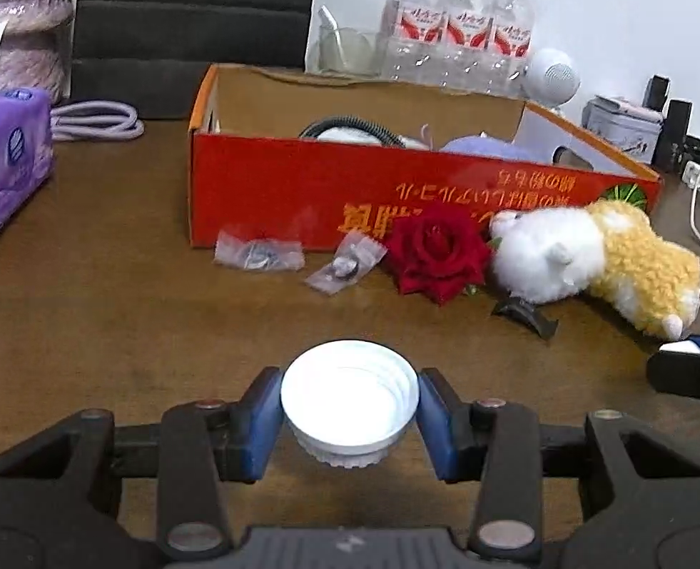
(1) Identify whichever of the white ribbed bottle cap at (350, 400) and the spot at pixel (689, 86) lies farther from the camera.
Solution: The spot at pixel (689, 86).
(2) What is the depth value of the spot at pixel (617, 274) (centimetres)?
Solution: 28.6 centimetres.
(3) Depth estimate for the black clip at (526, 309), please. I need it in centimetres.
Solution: 28.3 centimetres.
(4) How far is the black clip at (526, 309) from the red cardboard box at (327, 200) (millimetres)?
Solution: 127 millimetres.
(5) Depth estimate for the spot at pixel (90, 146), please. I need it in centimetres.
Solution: 43.1 centimetres.
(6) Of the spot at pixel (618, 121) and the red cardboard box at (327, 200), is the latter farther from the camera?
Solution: No.
